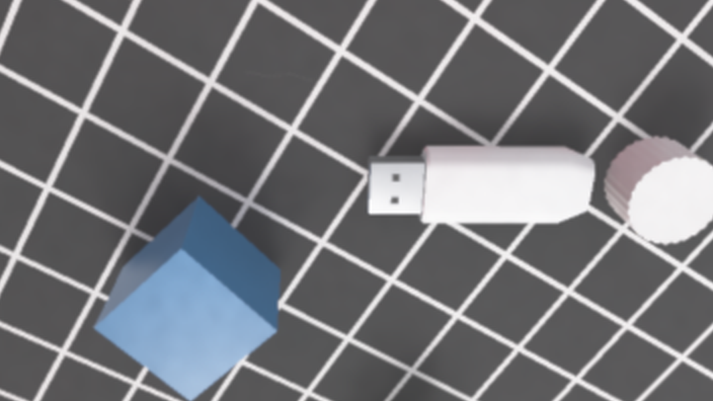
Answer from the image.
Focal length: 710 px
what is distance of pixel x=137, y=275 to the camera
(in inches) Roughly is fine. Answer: 6 inches
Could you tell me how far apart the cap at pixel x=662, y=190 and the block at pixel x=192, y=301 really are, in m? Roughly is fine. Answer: 0.10 metres
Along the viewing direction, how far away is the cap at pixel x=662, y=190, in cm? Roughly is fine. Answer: 15 centimetres
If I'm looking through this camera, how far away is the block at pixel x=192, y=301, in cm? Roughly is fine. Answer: 14 centimetres
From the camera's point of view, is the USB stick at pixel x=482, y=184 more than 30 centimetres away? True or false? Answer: false
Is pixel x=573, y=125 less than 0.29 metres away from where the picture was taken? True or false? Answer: true
